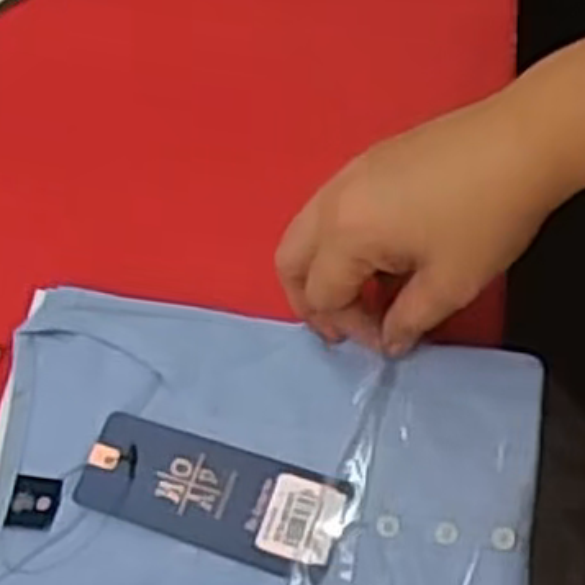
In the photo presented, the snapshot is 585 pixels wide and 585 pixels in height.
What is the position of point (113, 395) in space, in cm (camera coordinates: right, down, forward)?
(-8.5, 4.9, 55.7)

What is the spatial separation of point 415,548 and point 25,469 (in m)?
0.186

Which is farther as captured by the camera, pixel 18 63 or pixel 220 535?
pixel 18 63

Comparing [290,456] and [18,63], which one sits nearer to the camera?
[290,456]

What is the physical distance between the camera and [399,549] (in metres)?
0.509

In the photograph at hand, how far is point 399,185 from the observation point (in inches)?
19.04

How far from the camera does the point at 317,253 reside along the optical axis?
52.0cm

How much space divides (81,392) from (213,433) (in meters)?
0.069

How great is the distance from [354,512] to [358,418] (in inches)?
1.80

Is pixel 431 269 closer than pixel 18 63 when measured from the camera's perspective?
Yes

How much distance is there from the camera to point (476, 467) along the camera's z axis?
0.527 metres

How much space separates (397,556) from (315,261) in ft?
0.448

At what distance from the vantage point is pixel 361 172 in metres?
0.502

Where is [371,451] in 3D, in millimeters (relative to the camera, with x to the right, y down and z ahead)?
(37, 73, 531)

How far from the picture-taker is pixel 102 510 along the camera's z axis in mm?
528

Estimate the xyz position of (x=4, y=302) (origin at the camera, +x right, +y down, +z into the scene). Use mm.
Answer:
(-147, 5, 602)

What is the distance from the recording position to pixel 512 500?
52.1 cm

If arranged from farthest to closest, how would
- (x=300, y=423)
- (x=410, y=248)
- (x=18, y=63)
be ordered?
(x=18, y=63) > (x=300, y=423) > (x=410, y=248)

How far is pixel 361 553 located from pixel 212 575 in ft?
0.219

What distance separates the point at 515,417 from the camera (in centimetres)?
54.1

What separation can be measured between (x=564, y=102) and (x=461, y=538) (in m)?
0.198

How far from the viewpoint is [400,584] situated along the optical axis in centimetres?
50.4

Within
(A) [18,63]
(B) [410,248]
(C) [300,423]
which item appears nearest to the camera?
(B) [410,248]
